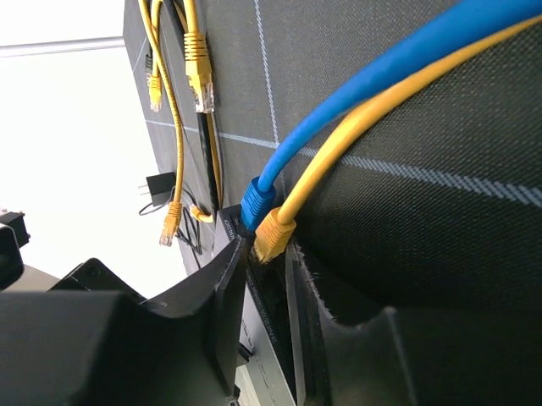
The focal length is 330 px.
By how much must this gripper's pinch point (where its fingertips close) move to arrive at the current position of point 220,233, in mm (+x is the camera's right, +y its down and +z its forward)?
(-23, -3, 17)

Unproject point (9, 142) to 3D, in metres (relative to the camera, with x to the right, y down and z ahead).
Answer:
(-0.593, -0.136, 0.741)

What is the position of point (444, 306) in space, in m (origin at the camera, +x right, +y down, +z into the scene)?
(0.017, 0.010, 0.033)

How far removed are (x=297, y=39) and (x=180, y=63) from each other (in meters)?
0.192

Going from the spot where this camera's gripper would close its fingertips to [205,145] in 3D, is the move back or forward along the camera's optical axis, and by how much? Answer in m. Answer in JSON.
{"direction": "forward", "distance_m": 0.065}

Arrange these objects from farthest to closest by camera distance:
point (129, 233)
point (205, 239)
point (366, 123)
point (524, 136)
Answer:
1. point (129, 233)
2. point (205, 239)
3. point (366, 123)
4. point (524, 136)

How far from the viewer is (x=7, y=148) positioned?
74.2 centimetres

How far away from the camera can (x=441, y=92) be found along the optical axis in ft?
0.211

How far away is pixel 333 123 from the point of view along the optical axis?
0.098 m

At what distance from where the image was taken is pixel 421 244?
81mm

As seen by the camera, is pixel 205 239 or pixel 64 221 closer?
pixel 205 239

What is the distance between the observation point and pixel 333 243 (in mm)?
120

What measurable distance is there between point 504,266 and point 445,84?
3.6cm

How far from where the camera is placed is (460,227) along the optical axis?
0.069m

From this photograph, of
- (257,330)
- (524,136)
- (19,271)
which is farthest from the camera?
(19,271)

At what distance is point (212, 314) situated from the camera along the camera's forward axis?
67 mm

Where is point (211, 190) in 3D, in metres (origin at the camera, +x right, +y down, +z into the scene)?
(-0.042, -0.008, 0.232)

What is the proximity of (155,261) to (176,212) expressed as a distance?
661 mm

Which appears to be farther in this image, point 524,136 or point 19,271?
point 19,271

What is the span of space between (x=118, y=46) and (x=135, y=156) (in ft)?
0.865

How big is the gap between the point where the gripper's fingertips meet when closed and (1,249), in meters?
0.159

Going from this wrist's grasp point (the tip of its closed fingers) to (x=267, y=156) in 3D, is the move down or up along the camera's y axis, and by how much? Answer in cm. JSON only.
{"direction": "up", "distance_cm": 3.9}

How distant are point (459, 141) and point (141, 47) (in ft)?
1.677

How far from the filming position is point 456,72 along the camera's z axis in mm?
61

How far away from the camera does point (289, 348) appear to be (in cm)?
13.7

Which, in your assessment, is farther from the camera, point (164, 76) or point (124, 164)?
point (124, 164)

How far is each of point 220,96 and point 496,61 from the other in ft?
0.527
